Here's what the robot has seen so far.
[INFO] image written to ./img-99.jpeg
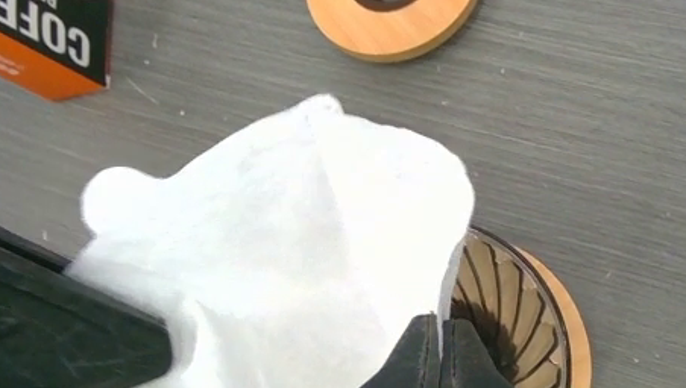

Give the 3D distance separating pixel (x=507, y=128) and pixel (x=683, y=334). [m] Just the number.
0.163
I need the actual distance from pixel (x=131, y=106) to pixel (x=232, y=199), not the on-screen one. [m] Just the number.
0.395
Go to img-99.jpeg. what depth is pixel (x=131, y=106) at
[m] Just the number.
0.526
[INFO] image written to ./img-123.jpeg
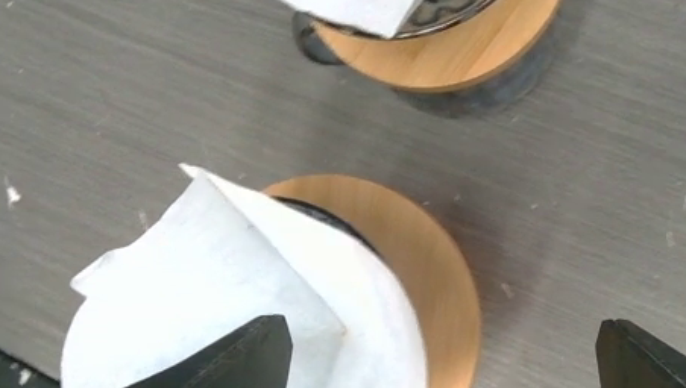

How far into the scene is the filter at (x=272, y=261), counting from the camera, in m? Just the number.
0.174
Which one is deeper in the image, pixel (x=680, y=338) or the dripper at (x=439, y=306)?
pixel (x=680, y=338)
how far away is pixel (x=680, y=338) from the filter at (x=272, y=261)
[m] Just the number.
0.265
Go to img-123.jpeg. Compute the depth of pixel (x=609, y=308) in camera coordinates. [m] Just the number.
0.346
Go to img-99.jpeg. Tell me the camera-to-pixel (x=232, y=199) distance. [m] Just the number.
0.158
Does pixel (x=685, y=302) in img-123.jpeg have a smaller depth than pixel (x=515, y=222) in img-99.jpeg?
Yes
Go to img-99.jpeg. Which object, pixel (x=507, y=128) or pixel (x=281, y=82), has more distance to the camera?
pixel (x=281, y=82)
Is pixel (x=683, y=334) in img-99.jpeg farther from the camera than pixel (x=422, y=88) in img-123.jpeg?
Yes
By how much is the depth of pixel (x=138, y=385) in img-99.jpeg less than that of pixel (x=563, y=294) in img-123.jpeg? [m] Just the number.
0.195
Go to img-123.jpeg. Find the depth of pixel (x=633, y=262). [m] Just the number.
0.344
